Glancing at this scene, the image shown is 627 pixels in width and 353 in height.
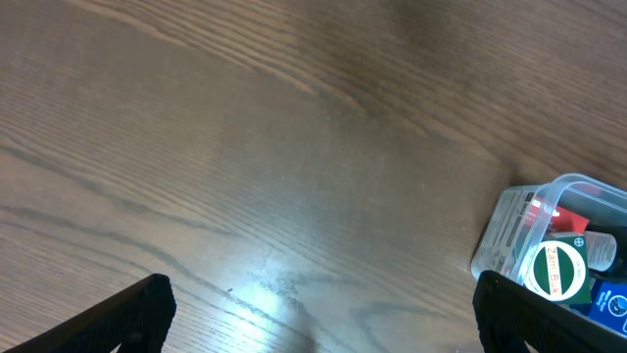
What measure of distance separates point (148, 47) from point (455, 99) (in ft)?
1.170

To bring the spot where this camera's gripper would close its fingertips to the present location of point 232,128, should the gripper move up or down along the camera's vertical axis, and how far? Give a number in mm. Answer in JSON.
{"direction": "up", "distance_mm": 88}

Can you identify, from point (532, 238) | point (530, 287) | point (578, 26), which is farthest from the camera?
point (578, 26)

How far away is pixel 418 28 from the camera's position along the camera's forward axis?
1.175ft

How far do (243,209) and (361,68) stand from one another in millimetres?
208

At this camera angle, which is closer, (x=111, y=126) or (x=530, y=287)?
(x=530, y=287)

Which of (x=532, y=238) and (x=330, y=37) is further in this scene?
(x=330, y=37)

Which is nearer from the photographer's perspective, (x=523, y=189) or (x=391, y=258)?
(x=523, y=189)

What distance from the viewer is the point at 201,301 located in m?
0.362

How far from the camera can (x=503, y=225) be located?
1.042ft

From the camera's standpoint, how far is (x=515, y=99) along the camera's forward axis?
355 mm

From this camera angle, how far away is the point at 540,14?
355 mm

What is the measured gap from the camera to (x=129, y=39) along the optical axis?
36.7 cm

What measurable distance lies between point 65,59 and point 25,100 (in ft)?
0.219

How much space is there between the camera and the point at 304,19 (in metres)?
0.362

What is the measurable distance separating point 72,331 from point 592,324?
10.3cm

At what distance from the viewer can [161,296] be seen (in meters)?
0.090

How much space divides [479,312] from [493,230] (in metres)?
0.276

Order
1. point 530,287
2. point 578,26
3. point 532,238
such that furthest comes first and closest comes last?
1. point 578,26
2. point 530,287
3. point 532,238

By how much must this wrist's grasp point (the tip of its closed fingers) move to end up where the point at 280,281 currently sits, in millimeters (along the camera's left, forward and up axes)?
(39, 265, -85)

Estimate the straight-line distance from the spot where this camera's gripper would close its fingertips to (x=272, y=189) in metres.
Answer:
0.271

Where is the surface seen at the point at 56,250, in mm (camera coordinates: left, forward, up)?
(303, 367, -86)

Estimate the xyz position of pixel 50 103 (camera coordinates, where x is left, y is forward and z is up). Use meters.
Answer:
(0.312, 0.369, 0.086)

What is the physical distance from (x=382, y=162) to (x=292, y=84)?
0.441 ft

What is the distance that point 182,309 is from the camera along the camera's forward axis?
36.3 centimetres

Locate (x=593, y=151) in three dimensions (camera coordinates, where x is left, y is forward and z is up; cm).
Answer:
(-30.9, 35.2, 2.8)

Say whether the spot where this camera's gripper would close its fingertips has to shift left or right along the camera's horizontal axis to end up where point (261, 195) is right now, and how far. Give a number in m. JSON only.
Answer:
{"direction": "left", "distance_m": 0.061}
